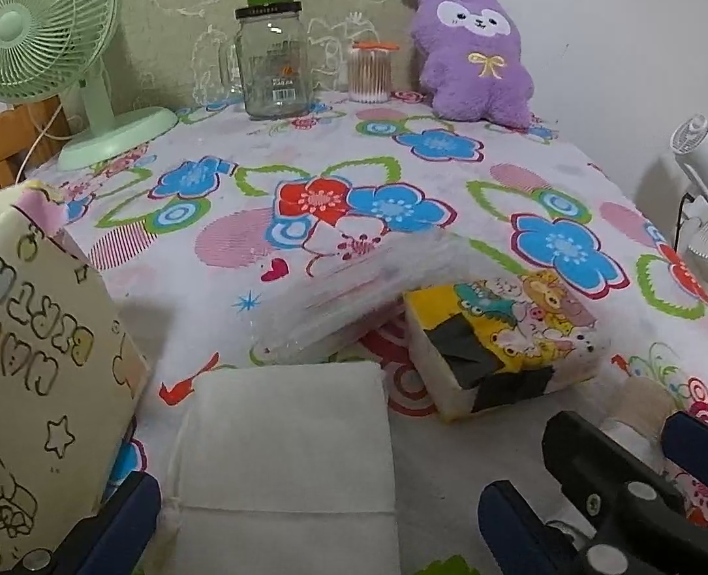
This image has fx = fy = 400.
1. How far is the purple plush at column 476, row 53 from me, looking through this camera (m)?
0.391 metres
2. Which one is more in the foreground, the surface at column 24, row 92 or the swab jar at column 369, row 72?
The surface at column 24, row 92
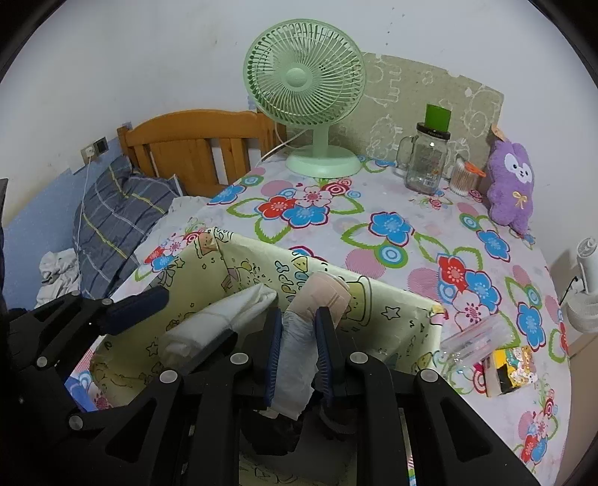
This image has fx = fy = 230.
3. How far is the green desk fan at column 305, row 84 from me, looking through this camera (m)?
0.295 metres
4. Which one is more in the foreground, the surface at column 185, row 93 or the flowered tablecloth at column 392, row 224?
The flowered tablecloth at column 392, row 224
